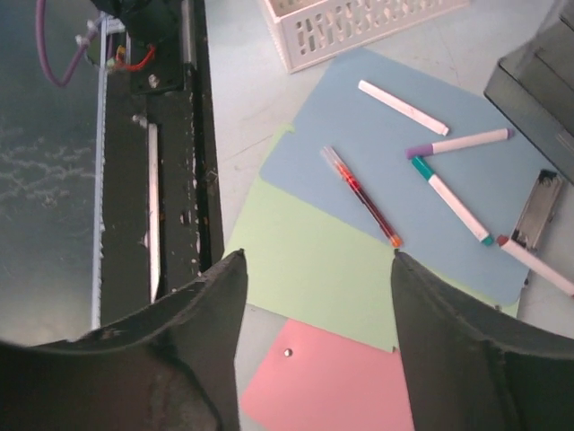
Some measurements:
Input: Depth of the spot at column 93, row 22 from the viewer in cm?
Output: Maybe 56.9 centimeters.
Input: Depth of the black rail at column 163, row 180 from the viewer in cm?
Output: Maybe 48.7 centimeters.
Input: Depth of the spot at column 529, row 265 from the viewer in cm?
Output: Maybe 36.4 centimeters.
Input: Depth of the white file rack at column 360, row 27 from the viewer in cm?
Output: Maybe 46.8 centimeters.
